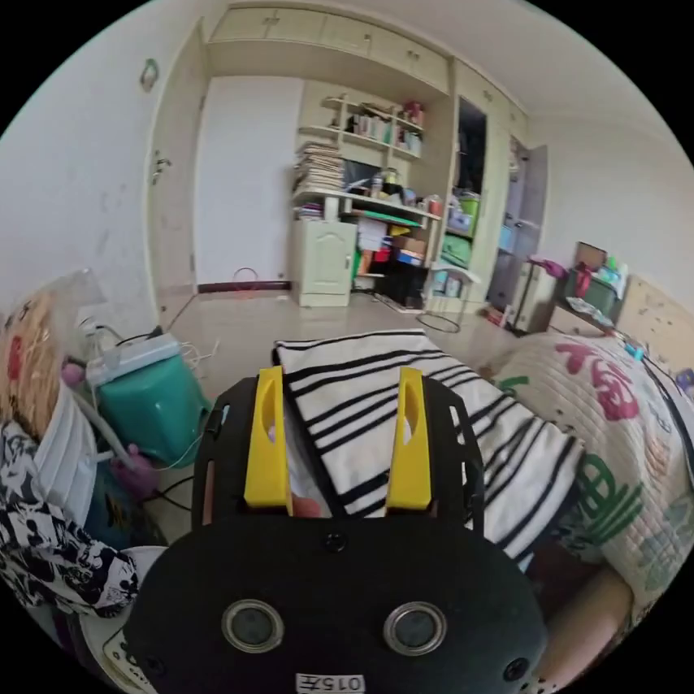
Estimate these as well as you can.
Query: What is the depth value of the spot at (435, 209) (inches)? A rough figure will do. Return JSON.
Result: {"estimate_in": 108}
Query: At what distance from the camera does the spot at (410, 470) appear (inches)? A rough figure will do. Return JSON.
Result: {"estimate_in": 3}
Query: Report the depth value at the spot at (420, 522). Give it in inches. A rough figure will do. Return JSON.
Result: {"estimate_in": 2}
